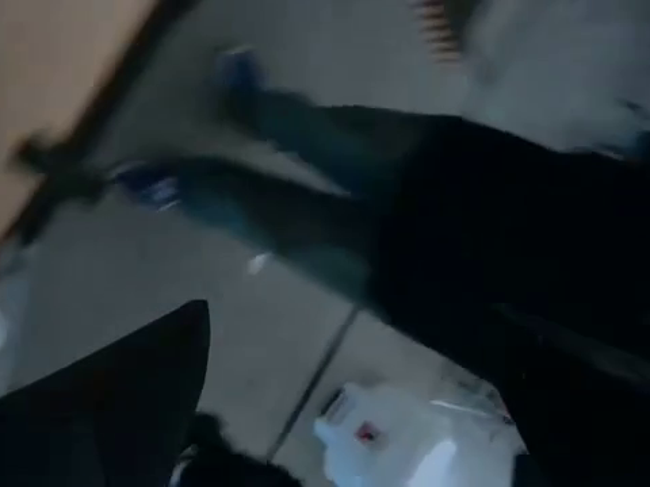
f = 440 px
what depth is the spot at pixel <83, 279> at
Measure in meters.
1.12

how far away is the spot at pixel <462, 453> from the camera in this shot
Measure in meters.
2.41

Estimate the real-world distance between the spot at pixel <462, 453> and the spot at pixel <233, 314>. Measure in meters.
1.65

